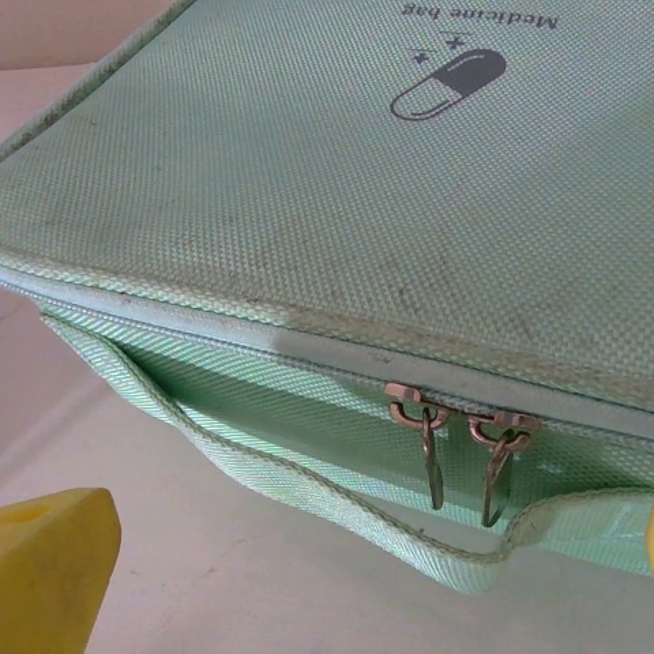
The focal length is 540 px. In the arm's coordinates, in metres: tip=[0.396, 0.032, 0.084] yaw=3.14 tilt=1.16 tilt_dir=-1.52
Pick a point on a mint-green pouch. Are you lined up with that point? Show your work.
Mint-green pouch: at (457, 271)
Where the gripper would land, going straight down: (391, 544)
Offset right in the picture: about 0.017 m
Offset up in the picture: about 0.043 m
Picture right, in the arm's axes = (cos(yaw), sin(yaw)) = (cos(3.14), sin(3.14)) = (-1.000, 0.002)
Picture up, in the arm's axes = (-sin(yaw), cos(yaw)) = (-0.002, -1.000)
Move = offset right * picture right + offset up * picture up = 0.017 * (-1.000, 0.002) + 0.043 * (-0.002, -1.000) = (-0.017, -0.043) m
Target = tip + move = (0.396, 0.032) + (-0.017, -0.043) = (0.379, -0.011) m
Distance to move = sqrt((-0.017)^2 + (-0.043)^2) = 0.046 m
Lined up (within 0.02 m)? 0.046 >= 0.02, so no
